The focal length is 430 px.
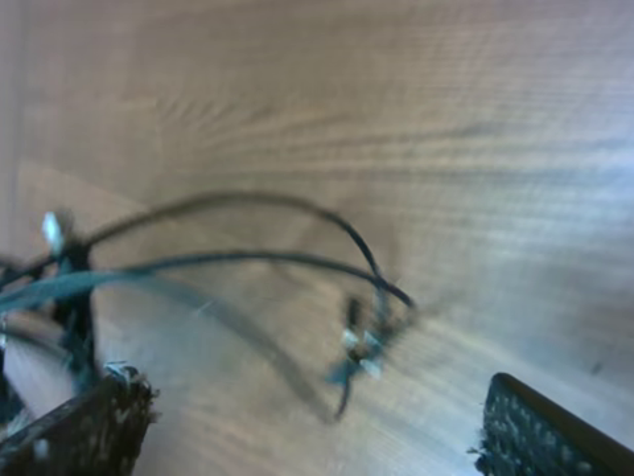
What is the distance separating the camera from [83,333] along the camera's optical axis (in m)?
0.181

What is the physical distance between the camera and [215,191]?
407mm

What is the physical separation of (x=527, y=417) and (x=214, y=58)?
41.2 cm

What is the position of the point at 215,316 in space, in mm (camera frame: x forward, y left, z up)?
(409, 96, -75)

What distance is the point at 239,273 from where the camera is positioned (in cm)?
38.5

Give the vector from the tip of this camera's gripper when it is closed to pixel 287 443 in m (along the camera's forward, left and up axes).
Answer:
(0.255, 0.025, -0.134)

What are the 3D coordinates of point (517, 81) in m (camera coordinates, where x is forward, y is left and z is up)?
(0.234, -0.111, 0.087)

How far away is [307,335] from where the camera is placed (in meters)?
0.335

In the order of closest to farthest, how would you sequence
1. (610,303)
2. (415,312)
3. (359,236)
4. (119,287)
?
(610,303)
(415,312)
(359,236)
(119,287)

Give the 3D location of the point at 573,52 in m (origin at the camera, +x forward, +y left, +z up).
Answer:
(0.216, -0.132, 0.095)

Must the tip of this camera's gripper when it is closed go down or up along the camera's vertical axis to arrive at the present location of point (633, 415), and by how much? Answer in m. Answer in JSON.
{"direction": "down", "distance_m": 0.051}

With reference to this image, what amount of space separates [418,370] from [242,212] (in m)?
0.202

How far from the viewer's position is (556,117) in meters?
0.222

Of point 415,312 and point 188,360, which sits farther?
point 188,360

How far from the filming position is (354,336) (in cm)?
30.6

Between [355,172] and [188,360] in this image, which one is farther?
[188,360]

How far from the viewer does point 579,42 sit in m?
0.215

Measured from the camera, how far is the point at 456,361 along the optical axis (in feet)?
0.846

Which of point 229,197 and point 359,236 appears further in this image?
point 229,197

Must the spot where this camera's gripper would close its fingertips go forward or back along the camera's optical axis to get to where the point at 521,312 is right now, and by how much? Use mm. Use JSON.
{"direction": "forward", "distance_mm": 139}

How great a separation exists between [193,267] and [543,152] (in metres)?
0.329

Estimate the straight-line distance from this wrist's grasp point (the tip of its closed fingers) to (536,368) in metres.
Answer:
0.182

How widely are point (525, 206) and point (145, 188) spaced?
0.405m

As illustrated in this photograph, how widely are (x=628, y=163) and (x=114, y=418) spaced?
23.4cm

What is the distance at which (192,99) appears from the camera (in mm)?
432

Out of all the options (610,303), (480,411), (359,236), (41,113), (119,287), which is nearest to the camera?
(610,303)

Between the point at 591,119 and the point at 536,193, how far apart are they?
0.044m
